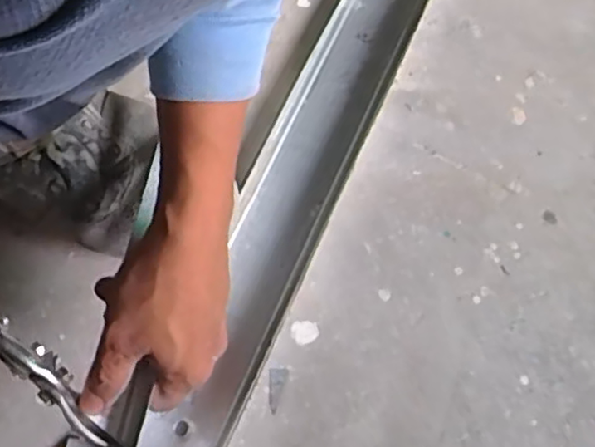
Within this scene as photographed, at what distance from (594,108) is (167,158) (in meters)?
0.457

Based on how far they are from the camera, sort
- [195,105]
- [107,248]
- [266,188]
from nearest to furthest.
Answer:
[195,105]
[107,248]
[266,188]

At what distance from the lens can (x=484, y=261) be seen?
56.7 centimetres

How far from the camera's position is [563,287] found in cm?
56.9

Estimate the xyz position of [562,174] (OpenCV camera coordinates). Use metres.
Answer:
(0.237, -0.047, 0.607)

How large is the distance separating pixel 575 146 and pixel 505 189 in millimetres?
91

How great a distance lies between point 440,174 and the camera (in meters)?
0.589

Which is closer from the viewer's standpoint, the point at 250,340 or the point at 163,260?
the point at 163,260

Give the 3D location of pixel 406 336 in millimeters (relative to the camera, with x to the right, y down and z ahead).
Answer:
(85, 91, 537)

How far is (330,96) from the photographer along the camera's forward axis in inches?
23.99

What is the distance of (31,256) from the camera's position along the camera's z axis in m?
0.510

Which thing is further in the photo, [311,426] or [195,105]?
[311,426]

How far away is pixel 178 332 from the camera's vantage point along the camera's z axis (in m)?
0.363

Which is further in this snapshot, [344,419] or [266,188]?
[266,188]

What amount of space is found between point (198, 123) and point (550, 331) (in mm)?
363

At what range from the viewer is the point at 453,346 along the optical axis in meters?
0.539

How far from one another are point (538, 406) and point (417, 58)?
1.064 feet

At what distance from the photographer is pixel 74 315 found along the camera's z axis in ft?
1.659

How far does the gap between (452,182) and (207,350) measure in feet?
0.990

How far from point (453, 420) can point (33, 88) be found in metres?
0.413

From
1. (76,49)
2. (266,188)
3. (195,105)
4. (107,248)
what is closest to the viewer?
(76,49)

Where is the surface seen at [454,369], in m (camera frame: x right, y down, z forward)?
(0.121, 0.115, 0.533)

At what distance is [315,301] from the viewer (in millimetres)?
534
